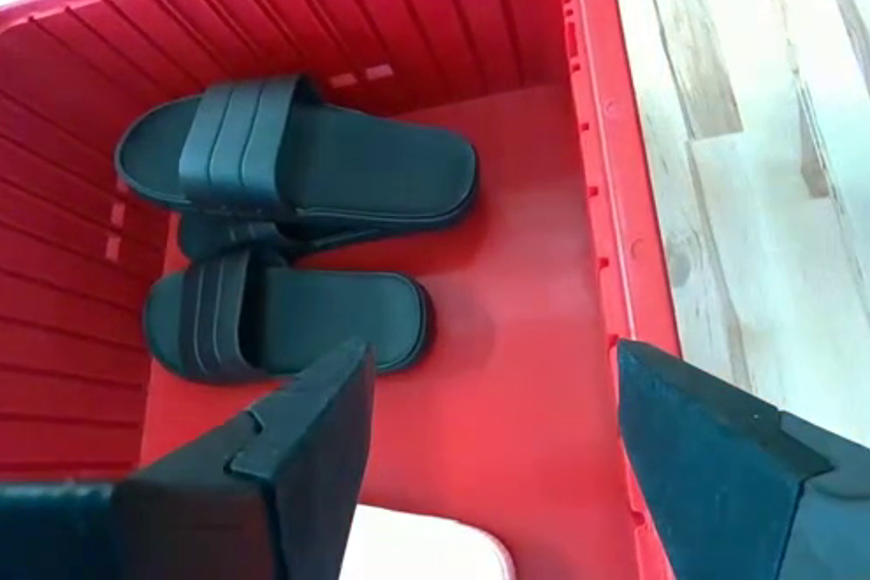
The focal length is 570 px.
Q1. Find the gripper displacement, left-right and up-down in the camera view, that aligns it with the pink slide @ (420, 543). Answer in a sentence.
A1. Correction is 1.3 in left and 10.0 in down.

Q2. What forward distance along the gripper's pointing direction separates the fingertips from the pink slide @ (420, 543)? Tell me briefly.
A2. About 8.1 in along the axis.

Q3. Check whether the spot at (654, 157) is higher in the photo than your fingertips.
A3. Yes.

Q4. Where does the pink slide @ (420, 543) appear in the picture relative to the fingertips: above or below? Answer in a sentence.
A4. The pink slide @ (420, 543) appears below the fingertips in the picture.

